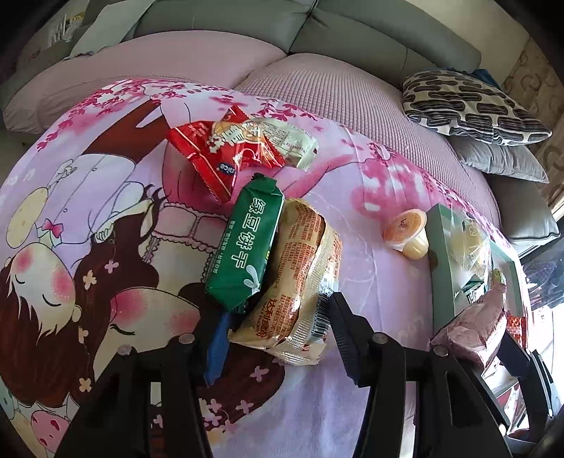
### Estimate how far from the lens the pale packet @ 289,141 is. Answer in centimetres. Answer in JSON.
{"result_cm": 19.0}

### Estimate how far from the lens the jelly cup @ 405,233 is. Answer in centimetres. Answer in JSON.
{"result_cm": 17.0}

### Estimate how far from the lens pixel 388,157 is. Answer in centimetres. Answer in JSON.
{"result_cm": 25.9}

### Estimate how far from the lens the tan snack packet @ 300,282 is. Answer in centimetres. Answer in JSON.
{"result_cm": 10.7}

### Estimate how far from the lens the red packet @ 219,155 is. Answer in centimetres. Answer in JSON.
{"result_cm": 13.5}

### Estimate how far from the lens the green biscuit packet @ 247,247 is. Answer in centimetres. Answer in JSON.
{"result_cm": 10.5}

